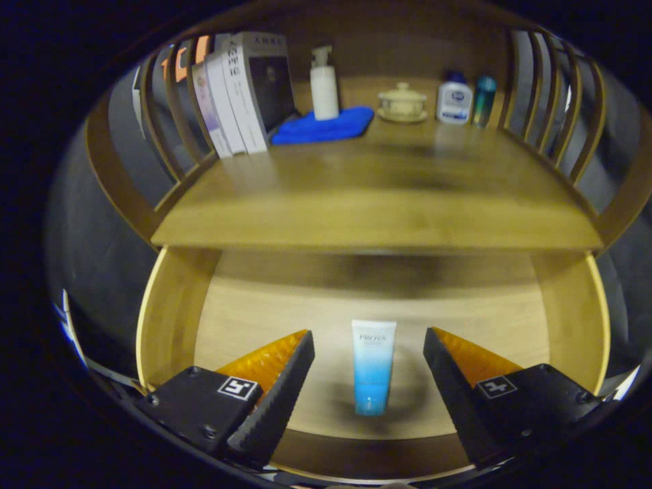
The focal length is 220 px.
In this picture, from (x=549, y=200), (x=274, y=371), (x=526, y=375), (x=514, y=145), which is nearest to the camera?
(x=526, y=375)

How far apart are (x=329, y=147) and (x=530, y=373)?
30.8cm

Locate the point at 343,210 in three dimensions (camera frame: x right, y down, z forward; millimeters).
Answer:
(13, -29, 166)

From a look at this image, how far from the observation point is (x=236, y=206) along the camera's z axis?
202 mm

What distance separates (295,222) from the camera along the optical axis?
168 mm

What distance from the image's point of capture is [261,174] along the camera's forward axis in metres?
0.235

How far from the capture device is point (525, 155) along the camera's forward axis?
19.4 cm

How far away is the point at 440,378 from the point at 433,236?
0.106m

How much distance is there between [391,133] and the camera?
0.264 metres

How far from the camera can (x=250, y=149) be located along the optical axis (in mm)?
299

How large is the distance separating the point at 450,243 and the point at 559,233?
12.1 cm

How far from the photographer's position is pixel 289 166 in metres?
0.234

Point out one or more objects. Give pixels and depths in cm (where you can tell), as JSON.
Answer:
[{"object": "teal bottle", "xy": [483, 100], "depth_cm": 23.3}, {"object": "countertop", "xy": [379, 204]}, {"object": "white-to-blue tube", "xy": [371, 367]}, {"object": "wooden drawer", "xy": [169, 319]}, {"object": "white pump bottle", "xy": [324, 85]}, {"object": "saucer", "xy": [402, 118], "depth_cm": 29.3}]

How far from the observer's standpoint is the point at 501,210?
0.446ft

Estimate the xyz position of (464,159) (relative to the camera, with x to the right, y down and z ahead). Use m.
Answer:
(0.150, -0.113, 0.194)

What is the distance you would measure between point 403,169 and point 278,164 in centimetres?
14.6

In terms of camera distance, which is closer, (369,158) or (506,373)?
(506,373)

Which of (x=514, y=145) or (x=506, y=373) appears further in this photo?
(x=514, y=145)
